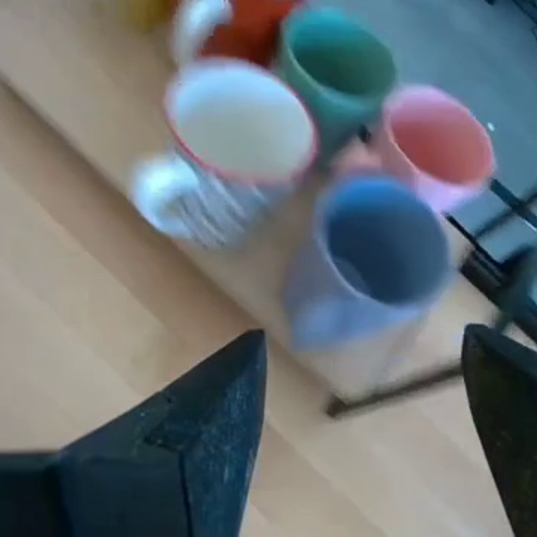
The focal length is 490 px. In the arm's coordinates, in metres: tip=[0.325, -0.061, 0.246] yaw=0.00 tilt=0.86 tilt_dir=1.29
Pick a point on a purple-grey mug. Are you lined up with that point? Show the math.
Purple-grey mug: at (372, 266)
Spot straight below the gripper: (224, 459)
Gap right in the image ≈ 0.081 m
Gap up in the image ≈ 0.121 m
Image right, in the arm's axes = (cos(yaw), sin(yaw)) = (cos(0.00), sin(0.00)) = (1.000, 0.000)
Image up, in the arm's axes = (-sin(yaw), cos(yaw)) = (0.000, 1.000)
Move = gap right × image right + gap up × image up = 0.081 × (1.000, 0.000) + 0.121 × (0.000, 1.000) = (0.081, 0.121) m
Goal = tip + move = (0.325, -0.061) + (0.081, 0.121) = (0.406, 0.060) m
Distance to move = √(0.081² + 0.121²) = 0.146 m
Lined up (within 0.02 m)? 0.146 ≥ 0.02, so no
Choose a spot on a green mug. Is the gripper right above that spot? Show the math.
Green mug: at (336, 60)
Spot straight below the gripper: (224, 459)
Gap right in the image ≈ 0.046 m
Gap up in the image ≈ 0.277 m
Image right, in the arm's axes = (cos(yaw), sin(yaw)) = (cos(0.00), sin(0.00)) = (1.000, 0.000)
Image up, in the arm's axes = (-sin(yaw), cos(yaw)) = (0.000, 1.000)
Move = gap right × image right + gap up × image up = 0.046 × (1.000, 0.000) + 0.277 × (0.000, 1.000) = (0.046, 0.277) m
Goal = tip + move = (0.325, -0.061) + (0.046, 0.277) = (0.371, 0.216) m
Distance to move = √(0.046² + 0.277²) = 0.281 m
Lined up (within 0.02 m)? 0.281 ≥ 0.02, so no
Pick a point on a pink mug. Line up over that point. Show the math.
Pink mug: at (431, 143)
Spot straight below the gripper: (224, 459)
Gap right in the image ≈ 0.122 m
Gap up in the image ≈ 0.217 m
Image right, in the arm's axes = (cos(yaw), sin(yaw)) = (cos(0.00), sin(0.00)) = (1.000, 0.000)
Image up, in the arm's axes = (-sin(yaw), cos(yaw)) = (0.000, 1.000)
Move = gap right × image right + gap up × image up = 0.122 × (1.000, 0.000) + 0.217 × (0.000, 1.000) = (0.122, 0.217) m
Goal = tip + move = (0.325, -0.061) + (0.122, 0.217) = (0.447, 0.156) m
Distance to move = √(0.122² + 0.217²) = 0.249 m
Already lined up (within 0.02 m)? 0.249 ≥ 0.02, so no
